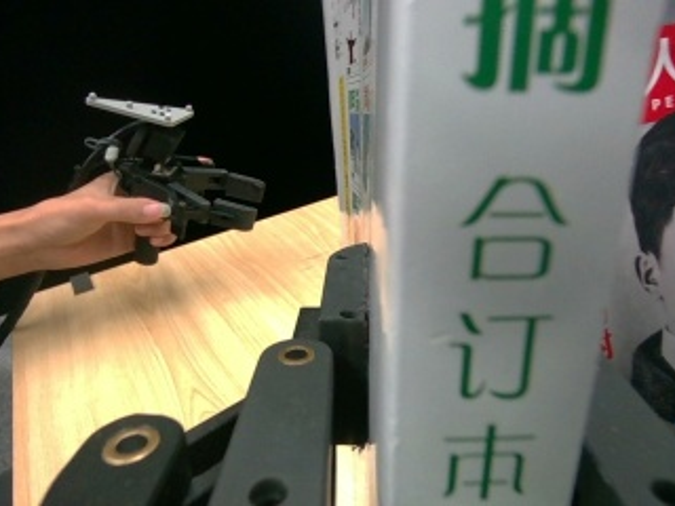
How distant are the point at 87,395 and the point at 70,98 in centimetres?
112.8

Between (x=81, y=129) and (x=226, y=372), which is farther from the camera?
(x=81, y=129)

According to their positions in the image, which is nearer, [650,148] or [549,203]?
[549,203]

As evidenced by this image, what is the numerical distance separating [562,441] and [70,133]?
4.908 ft

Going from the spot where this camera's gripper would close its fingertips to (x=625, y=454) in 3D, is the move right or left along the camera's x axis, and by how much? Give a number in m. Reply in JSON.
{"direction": "right", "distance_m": 0.019}

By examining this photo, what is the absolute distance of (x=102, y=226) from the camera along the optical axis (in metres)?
0.43

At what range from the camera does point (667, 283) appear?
24.6 centimetres

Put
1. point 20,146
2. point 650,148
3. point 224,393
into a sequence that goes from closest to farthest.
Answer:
point 650,148, point 224,393, point 20,146

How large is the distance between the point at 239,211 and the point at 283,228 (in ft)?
0.67

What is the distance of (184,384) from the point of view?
0.40 m

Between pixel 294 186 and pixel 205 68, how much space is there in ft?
1.68

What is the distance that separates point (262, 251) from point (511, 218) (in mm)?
562

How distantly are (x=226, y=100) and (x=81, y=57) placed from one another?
0.40m

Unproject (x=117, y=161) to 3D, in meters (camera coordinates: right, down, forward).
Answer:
(-0.199, -0.083, 0.428)

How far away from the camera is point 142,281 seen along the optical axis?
0.56 m

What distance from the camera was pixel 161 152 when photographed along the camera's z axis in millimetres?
449

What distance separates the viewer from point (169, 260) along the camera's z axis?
1.968 ft

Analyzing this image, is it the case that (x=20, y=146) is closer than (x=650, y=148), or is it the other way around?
(x=650, y=148)

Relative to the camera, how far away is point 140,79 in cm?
132.7

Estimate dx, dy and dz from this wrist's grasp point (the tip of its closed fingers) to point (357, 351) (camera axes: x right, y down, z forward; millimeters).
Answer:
(-13, 11, -30)

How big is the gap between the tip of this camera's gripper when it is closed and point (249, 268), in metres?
0.46

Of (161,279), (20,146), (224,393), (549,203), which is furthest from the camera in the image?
(20,146)

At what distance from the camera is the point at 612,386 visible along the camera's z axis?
0.07 metres

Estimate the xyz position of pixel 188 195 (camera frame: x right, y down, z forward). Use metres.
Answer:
(-0.136, -0.054, 0.432)

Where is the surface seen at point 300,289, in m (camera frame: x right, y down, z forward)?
(-0.039, 0.040, 0.503)

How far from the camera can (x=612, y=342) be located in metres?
0.24

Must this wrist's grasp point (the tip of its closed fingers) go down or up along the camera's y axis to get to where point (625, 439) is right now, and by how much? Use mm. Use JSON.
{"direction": "down", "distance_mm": 17}
